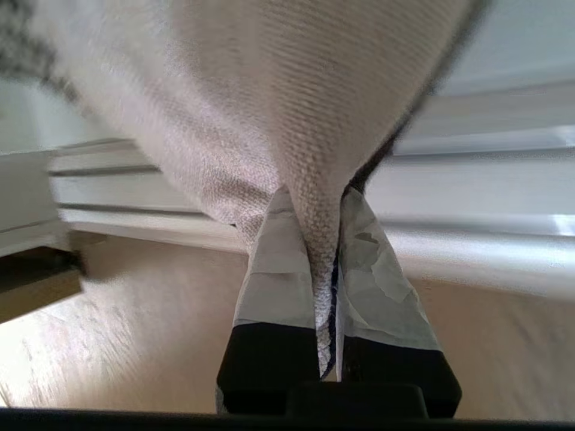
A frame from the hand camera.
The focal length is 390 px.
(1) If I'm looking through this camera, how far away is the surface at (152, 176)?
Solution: 38.2 cm
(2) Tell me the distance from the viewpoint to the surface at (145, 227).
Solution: 40.5 cm
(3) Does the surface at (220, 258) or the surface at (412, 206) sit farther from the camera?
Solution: The surface at (220, 258)
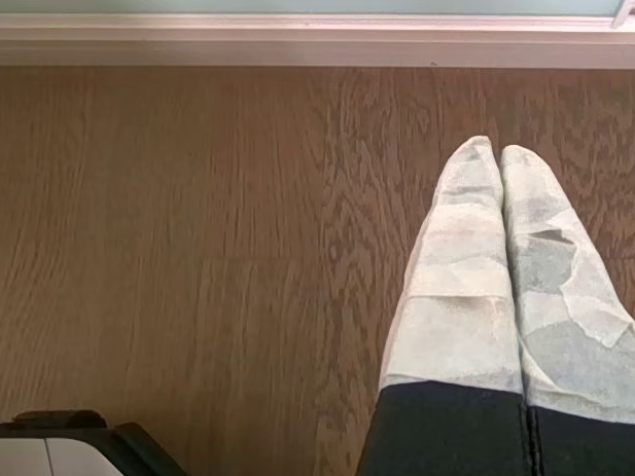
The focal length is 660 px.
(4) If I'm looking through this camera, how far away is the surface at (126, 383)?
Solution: 74.7 cm
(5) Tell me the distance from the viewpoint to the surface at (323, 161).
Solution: 76.3 cm
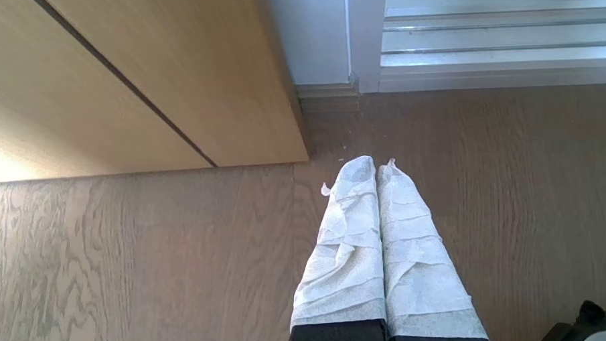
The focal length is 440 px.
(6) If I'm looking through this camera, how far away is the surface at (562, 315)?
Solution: 65.1 cm
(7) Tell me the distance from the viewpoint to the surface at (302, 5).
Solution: 54.2 cm
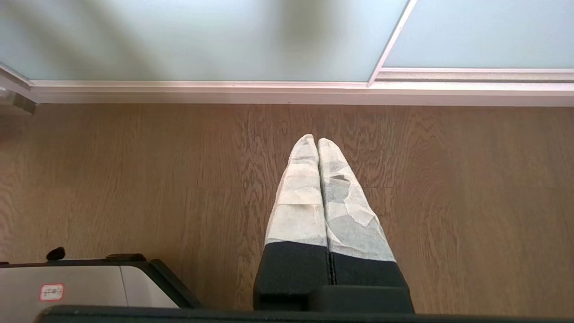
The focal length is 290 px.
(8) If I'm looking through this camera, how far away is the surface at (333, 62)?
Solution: 63.0 cm
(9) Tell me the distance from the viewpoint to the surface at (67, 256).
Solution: 68.0 cm
